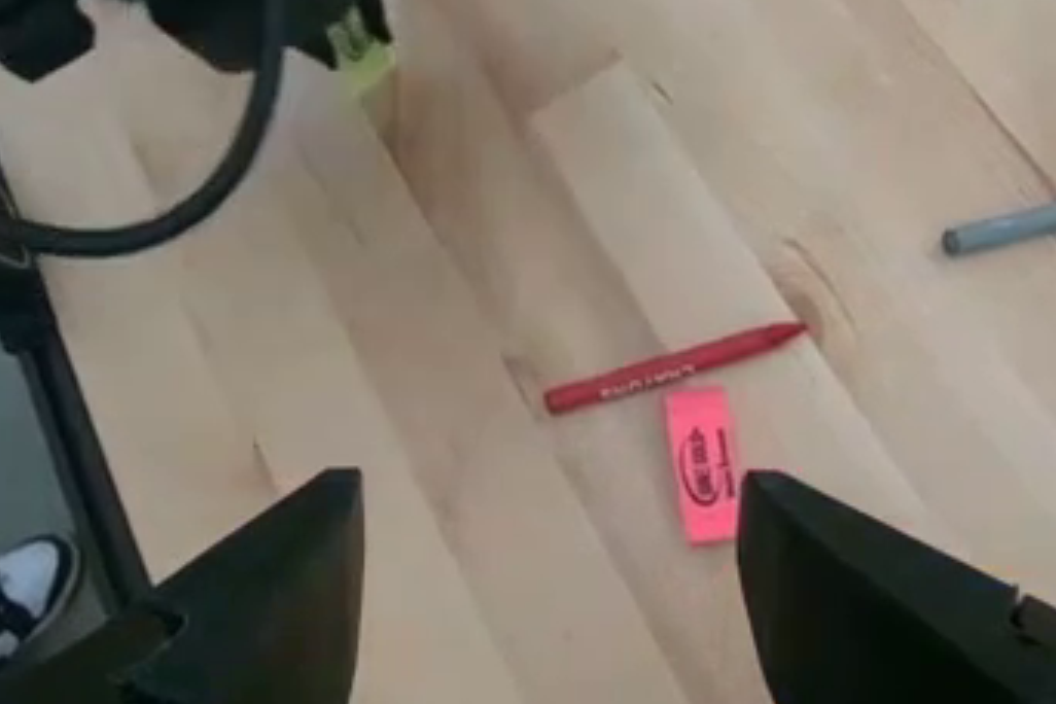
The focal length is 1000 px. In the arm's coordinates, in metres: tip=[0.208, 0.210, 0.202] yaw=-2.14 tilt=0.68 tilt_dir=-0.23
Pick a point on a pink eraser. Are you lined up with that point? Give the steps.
Pink eraser: pixel (699, 406)
Where the gripper would land if lowered vertically: (685, 581)
Gap right in the picture ≈ 0.008 m
Gap up in the picture ≈ 0.056 m
Picture right, in the arm's axes = (cos(yaw), sin(yaw)) = (cos(-2.14), sin(-2.14)) = (-0.539, -0.842)
Picture up, in the arm's axes = (-sin(yaw), cos(yaw)) = (0.842, -0.539)
Move = gap right × picture right + gap up × picture up = 0.008 × (-0.539, -0.842) + 0.056 × (0.842, -0.539) = (0.043, -0.037) m
Goal = tip + move = (0.208, 0.210) + (0.043, -0.037) = (0.251, 0.173) m
Distance to move = √(0.043² + (-0.037)²) = 0.057 m
Lined up (within 0.02 m)? 0.057 ≥ 0.02, so no
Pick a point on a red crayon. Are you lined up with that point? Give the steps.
Red crayon: pixel (745, 344)
Where the gripper would land if lowered vertically: (685, 581)
Gap right in the picture ≈ 0.024 m
Gap up in the picture ≈ 0.076 m
Picture right, in the arm's axes = (cos(yaw), sin(yaw)) = (cos(-2.14), sin(-2.14)) = (-0.539, -0.842)
Picture up, in the arm's axes = (-sin(yaw), cos(yaw)) = (0.842, -0.539)
Move = gap right × picture right + gap up × picture up = 0.024 × (-0.539, -0.842) + 0.076 × (0.842, -0.539) = (0.051, -0.061) m
Goal = tip + move = (0.208, 0.210) + (0.051, -0.061) = (0.259, 0.149) m
Distance to move = √(0.051² + (-0.061)²) = 0.080 m
Lined up (within 0.02 m)? 0.080 ≥ 0.02, so no
